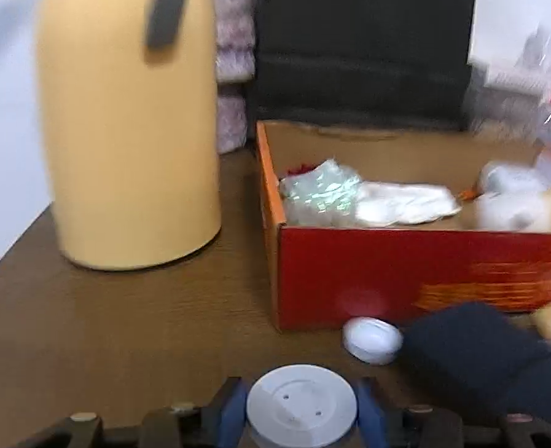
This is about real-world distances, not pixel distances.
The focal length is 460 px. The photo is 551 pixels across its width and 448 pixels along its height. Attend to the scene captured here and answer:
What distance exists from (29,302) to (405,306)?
259 millimetres

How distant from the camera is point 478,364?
201mm

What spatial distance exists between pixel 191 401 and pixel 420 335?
127 mm

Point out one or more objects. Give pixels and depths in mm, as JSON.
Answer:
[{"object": "flat grey-white disc", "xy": [301, 411], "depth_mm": 134}, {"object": "tall yellow thermos", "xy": [129, 102], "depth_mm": 281}, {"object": "black paper bag", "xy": [365, 20], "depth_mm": 492}]

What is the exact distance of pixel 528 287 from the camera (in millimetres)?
273

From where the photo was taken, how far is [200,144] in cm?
32.9

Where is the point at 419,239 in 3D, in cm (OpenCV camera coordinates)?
(8.0, 0.8, 24.6)

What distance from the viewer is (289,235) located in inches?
9.53

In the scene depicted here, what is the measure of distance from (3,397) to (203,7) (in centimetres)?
27.9

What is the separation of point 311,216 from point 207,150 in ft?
0.303

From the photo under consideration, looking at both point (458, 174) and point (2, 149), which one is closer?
point (458, 174)

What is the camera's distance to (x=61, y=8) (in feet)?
0.838

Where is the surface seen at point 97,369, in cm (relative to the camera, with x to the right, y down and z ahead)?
(-10.4, 8.1, 24.1)

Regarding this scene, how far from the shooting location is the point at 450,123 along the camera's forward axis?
0.540m

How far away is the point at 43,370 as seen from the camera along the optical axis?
0.773 feet

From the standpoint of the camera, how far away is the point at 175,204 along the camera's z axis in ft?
1.070

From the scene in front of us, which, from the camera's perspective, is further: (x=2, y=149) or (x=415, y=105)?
(x=2, y=149)

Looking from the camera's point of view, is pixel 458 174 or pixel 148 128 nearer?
pixel 148 128
